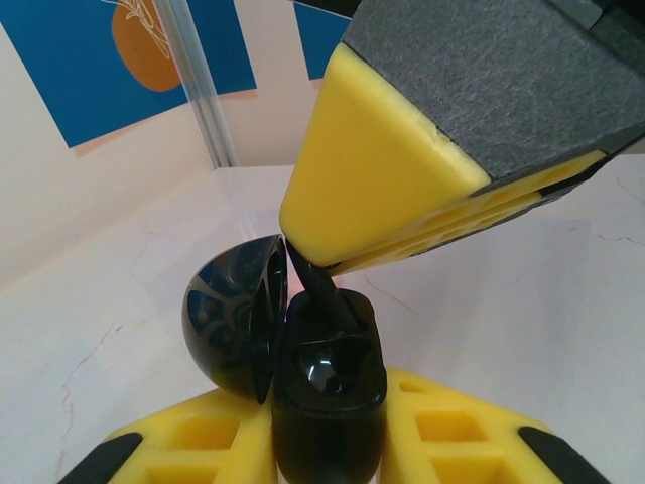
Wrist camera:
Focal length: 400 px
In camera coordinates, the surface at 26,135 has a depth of 528 mm.
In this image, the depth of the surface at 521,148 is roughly 62 mm.
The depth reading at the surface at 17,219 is 524 mm.
